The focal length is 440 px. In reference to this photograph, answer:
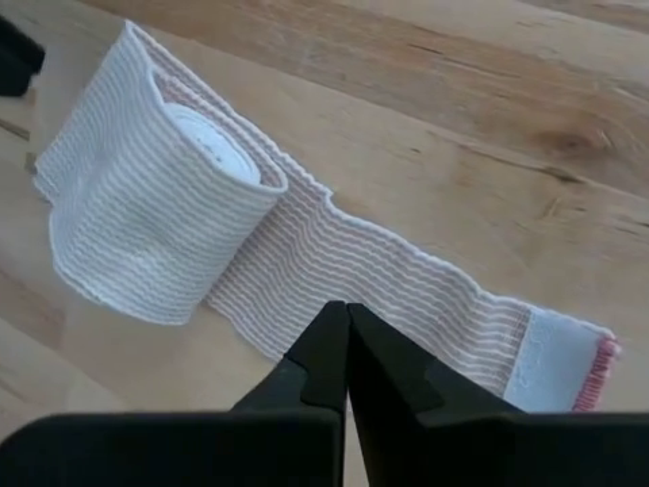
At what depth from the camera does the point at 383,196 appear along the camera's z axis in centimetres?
16.7

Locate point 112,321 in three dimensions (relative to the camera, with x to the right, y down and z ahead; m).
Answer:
(-0.108, 0.040, 0.218)

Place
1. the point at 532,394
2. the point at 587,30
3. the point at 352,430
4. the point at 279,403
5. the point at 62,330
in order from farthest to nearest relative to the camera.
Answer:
the point at 62,330, the point at 352,430, the point at 532,394, the point at 587,30, the point at 279,403

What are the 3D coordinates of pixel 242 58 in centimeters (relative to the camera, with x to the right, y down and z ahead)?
(-3.3, -7.5, 17.6)

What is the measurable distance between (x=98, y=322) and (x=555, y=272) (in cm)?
21.1

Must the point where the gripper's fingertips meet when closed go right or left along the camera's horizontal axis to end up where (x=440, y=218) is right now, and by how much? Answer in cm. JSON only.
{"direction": "right", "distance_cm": 3.6}

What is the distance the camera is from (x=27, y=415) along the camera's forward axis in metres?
0.251

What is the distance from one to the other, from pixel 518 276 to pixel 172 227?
0.125m

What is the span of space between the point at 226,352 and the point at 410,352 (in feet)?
0.457

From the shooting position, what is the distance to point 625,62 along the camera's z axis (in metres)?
0.138

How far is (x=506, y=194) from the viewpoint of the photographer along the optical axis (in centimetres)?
15.4

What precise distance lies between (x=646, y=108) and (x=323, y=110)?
4.12 inches

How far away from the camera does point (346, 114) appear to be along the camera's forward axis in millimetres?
167

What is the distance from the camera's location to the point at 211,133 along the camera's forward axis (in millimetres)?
176

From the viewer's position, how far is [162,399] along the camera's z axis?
0.216 m

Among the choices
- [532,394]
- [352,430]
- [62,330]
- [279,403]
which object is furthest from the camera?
[62,330]

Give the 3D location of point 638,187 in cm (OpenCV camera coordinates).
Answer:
(9.9, -1.8, 14.2)

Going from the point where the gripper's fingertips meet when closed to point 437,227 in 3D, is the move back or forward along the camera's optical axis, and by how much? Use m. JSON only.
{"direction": "forward", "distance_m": 0.053}

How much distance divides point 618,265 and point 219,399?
0.559 feet

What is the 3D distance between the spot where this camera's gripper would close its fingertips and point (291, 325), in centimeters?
8.1

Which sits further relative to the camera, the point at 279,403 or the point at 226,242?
the point at 226,242

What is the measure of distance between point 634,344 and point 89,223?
0.193m

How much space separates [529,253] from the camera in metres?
0.154

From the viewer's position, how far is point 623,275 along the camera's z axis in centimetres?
14.7

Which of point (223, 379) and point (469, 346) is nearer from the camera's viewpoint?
point (469, 346)

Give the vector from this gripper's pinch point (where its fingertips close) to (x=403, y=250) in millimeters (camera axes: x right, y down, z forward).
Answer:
(24, -16, 58)

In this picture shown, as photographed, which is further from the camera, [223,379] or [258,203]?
[223,379]
